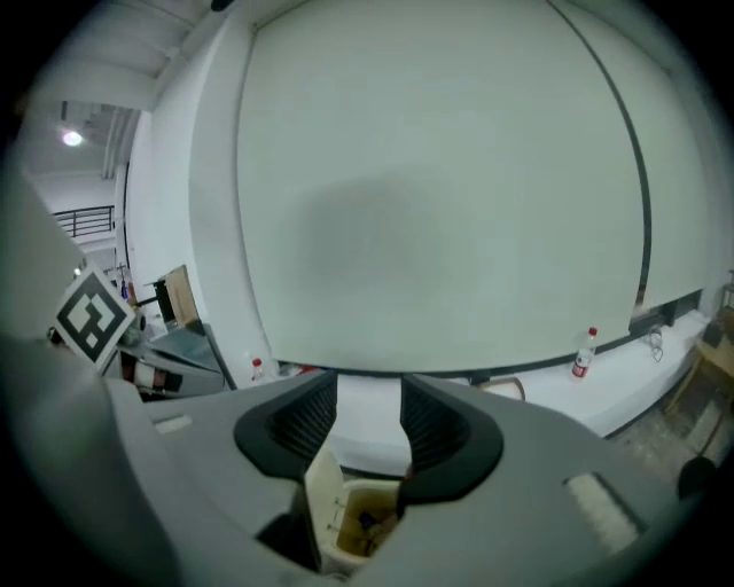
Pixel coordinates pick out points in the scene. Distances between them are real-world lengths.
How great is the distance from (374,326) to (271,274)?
0.44 metres

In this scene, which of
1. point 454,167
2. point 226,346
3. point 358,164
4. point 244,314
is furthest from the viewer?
point 244,314

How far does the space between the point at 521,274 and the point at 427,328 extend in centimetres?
33.0

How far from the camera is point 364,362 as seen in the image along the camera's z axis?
60.8cm

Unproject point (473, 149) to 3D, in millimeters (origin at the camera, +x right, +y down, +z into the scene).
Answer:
(287, -381, 352)

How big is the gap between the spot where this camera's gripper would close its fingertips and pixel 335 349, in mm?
560

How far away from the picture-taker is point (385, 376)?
2.324 feet

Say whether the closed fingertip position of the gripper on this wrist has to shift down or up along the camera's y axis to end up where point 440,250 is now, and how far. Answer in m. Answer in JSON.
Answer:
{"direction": "up", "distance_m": 0.160}

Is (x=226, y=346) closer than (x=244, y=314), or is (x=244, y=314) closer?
(x=226, y=346)

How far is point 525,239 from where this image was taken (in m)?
0.38

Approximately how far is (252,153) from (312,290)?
61.5cm

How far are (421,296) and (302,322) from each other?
448mm

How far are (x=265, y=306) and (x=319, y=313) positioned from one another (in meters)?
0.27

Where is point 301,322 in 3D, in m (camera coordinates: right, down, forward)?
(-0.260, 0.131, 0.638)

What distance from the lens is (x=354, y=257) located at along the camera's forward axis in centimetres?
52.1

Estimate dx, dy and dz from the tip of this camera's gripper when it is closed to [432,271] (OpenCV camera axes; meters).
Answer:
(0.192, -0.104, 0.367)

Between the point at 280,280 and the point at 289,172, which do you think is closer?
the point at 289,172

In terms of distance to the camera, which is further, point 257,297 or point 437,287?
point 257,297

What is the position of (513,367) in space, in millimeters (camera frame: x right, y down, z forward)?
(598, 324, 552)

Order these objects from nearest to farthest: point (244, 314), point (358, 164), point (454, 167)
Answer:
point (454, 167) → point (358, 164) → point (244, 314)

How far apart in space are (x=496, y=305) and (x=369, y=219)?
17.91 inches

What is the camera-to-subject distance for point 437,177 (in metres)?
0.40

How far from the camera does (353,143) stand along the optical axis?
0.42 m

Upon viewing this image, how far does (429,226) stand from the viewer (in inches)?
17.50

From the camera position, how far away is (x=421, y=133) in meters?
0.37

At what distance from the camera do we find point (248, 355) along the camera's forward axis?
625 mm

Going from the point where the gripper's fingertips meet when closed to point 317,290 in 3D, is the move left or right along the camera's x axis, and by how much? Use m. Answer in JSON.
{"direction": "left", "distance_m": 0.170}
